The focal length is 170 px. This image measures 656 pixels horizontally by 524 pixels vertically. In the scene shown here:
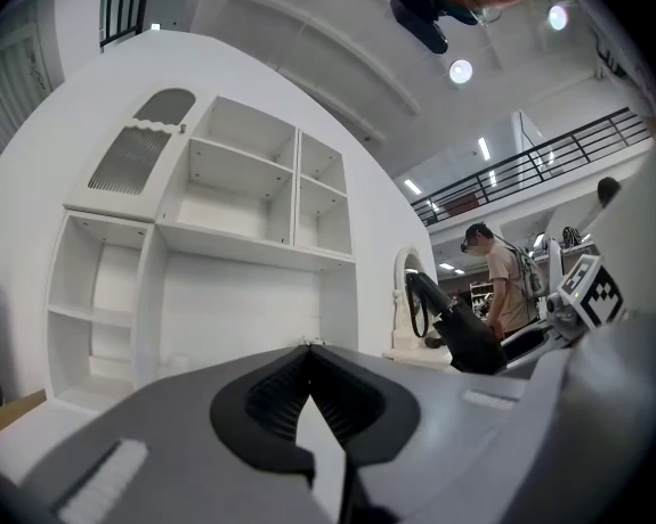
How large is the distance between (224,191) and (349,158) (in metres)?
1.140

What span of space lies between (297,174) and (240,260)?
414mm

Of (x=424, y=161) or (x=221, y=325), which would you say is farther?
(x=424, y=161)

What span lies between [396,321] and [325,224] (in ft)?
2.965

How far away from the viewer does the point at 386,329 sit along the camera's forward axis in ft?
3.802

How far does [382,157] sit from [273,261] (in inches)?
227.78

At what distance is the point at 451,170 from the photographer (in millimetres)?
4755

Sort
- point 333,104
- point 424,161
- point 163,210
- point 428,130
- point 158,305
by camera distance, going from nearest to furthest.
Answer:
point 163,210 → point 158,305 → point 333,104 → point 428,130 → point 424,161

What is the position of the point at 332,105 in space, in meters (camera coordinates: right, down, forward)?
(0.223, -4.293, 3.766)

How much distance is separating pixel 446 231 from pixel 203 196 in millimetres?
4928

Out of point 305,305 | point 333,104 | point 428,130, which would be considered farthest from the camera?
point 428,130

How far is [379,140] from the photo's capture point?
462.3cm

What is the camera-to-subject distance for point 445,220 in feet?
12.977

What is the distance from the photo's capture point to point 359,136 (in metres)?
4.539

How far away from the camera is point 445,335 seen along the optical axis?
0.639ft

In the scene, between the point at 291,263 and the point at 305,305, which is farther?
the point at 305,305

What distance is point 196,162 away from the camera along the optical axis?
0.477 metres

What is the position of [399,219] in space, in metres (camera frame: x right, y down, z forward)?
(0.748, -0.441, 1.711)

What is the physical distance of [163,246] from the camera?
0.402 meters

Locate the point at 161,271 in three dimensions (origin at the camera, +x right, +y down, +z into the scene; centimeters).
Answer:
(-53.3, 3.1, 40.9)

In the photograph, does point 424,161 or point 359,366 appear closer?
point 359,366

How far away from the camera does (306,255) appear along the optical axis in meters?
0.609

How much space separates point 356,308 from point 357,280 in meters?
0.111
